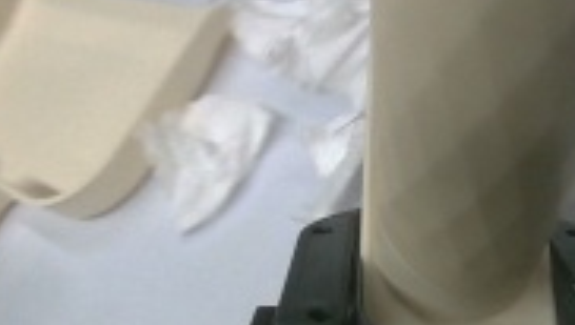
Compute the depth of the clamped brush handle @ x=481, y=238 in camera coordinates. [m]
Looking through the camera, the clamped brush handle @ x=481, y=238 is about 0.07m away.
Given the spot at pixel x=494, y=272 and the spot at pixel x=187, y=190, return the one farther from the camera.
When the spot at pixel x=494, y=272 and the spot at pixel x=187, y=190 are compared by camera distance, the farther is the spot at pixel x=187, y=190.
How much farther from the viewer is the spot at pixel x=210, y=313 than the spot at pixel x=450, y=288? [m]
Taking the spot at pixel x=450, y=288 as the reference, the spot at pixel x=210, y=313 is farther away by 0.14m.
